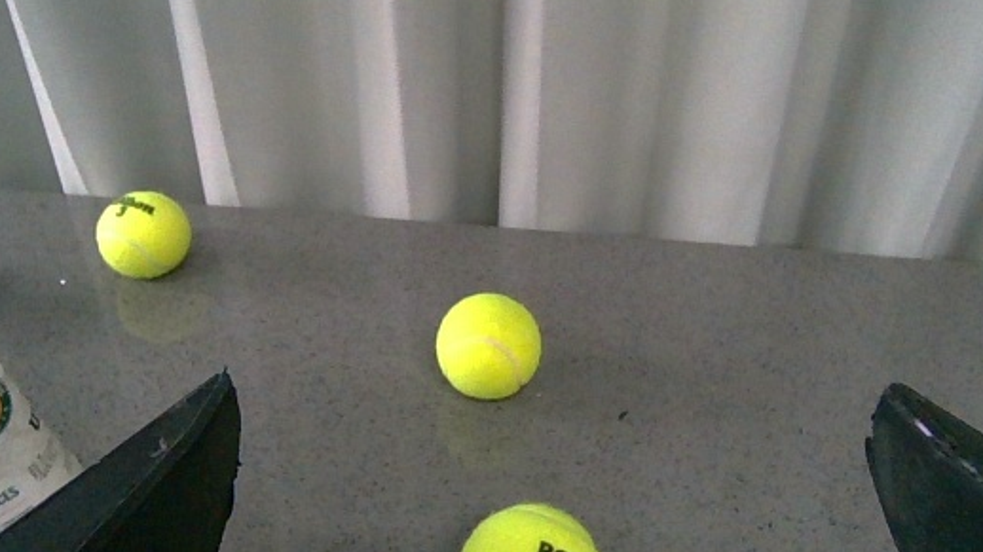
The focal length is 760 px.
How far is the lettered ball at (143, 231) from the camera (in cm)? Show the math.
Physical size ≈ 6.7 cm
Opposite edges: (143, 192), (143, 277)
Size in pixels = 277 − 192 = 85 px
Depth = focal length × physical size / size in pixels = 760 × 6.7 / 85 = 59.9 cm
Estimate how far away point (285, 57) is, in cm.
66.1
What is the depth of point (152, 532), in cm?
7.7
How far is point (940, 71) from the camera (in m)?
0.583
